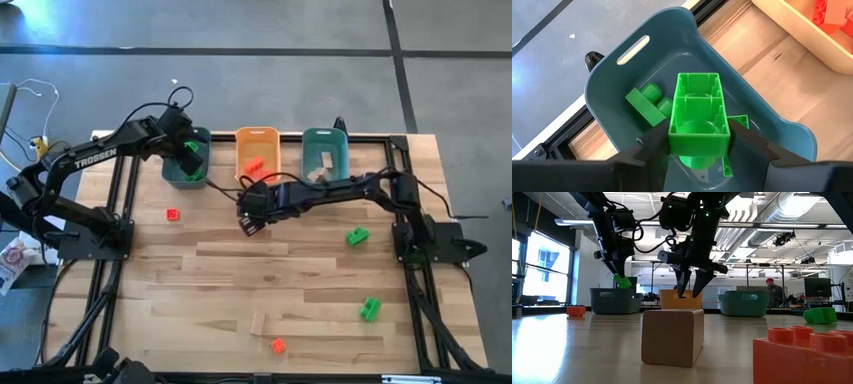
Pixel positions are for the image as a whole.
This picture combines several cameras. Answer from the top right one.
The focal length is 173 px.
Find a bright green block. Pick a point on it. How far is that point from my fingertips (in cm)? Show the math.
Where the fingertips would meet: pixel (699, 127), depth ≈ 11.0 cm
Bright green block: pixel (698, 120), depth ≈ 10.7 cm
Ahead = object depth - fingertip depth = 10.7 - 11.0 = -0.3 cm
Right of the fingertips ≈ -0.1 cm
Down from the fingertips ≈ -0.5 cm
Straight-line distance = √(ahead² + right² + down²) = √((-0.3)² + (-0.1)² + (-0.5)²) = 0.6 cm
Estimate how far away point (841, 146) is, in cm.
20.4
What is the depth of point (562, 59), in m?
1.244
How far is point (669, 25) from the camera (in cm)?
20.2
